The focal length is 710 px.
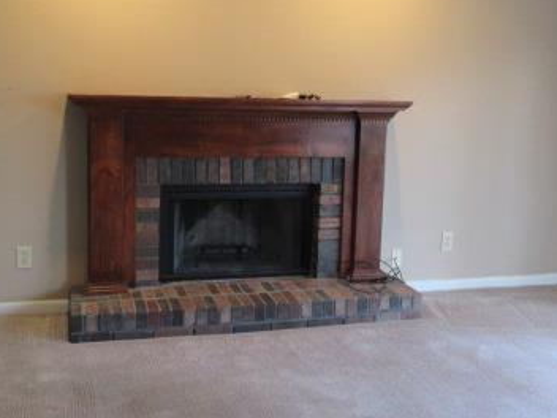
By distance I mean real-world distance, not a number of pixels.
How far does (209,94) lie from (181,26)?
1.29 ft

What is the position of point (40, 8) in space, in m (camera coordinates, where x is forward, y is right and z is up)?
(3.61, -1.21, 1.02)

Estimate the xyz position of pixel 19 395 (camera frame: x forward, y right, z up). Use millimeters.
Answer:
(2889, -1043, -748)

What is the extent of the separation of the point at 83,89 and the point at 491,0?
245cm

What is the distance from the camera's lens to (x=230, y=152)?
3.86m

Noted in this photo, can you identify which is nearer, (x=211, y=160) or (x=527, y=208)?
(x=211, y=160)

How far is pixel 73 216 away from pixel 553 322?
2.68 meters

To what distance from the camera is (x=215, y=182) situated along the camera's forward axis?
3917mm

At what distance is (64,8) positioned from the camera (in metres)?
3.63

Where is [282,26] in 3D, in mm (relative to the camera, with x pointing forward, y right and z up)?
(3959, 22, 1020)

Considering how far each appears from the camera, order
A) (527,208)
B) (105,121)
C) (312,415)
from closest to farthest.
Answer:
(312,415), (105,121), (527,208)

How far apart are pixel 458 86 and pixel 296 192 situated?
1188 millimetres

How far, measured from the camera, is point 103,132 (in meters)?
3.63

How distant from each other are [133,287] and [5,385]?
1.01m

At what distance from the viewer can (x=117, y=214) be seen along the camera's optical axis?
3.74 metres

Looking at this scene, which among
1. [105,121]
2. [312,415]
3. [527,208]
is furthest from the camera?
[527,208]

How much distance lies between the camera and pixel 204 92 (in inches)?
154

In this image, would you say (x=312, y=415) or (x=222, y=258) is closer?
(x=312, y=415)

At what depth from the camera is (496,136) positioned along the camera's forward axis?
14.5ft

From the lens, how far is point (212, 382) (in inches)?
120

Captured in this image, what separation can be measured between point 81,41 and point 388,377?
2.26m

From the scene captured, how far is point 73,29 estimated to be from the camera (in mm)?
3661

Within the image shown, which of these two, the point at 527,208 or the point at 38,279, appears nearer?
the point at 38,279
